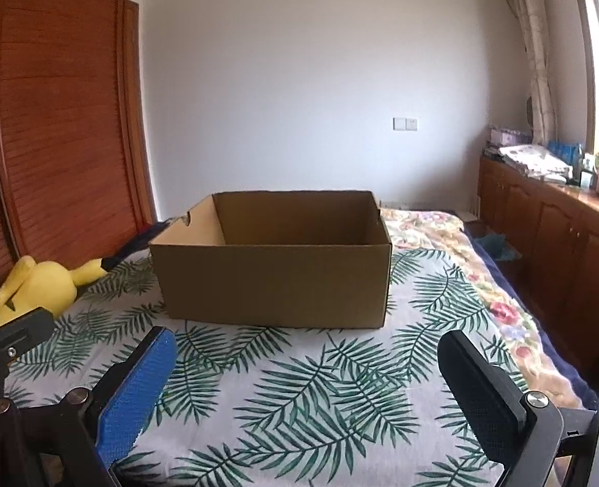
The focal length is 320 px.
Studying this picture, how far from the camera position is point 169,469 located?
8.42 inches

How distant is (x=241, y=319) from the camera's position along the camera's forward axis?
418 millimetres

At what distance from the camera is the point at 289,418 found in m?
0.281

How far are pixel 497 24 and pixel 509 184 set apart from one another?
4.137 ft

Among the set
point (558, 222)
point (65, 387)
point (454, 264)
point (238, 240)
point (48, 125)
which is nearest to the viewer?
point (65, 387)

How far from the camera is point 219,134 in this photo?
217.8 cm

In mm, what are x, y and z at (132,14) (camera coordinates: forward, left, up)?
(1694, 1290, 1732)

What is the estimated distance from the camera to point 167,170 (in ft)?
7.656

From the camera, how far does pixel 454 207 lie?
220.5 cm

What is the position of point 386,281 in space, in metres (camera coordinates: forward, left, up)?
(0.367, -0.103, -0.045)

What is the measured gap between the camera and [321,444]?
0.816 feet

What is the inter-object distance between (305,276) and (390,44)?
207.8 cm

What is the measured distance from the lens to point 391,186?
2.205 m

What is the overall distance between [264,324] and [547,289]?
1.552m

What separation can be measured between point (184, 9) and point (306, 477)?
2652mm

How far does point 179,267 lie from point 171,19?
7.835 feet

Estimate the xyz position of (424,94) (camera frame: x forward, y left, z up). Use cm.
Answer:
(190.2, -86.1, 103.2)

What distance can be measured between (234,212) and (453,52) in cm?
208.8

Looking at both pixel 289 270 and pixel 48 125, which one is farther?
pixel 48 125

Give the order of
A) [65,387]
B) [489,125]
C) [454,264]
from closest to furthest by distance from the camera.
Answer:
[65,387]
[454,264]
[489,125]

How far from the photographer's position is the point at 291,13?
5.789 feet

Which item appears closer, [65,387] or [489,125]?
[65,387]

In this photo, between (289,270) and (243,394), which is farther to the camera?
(289,270)
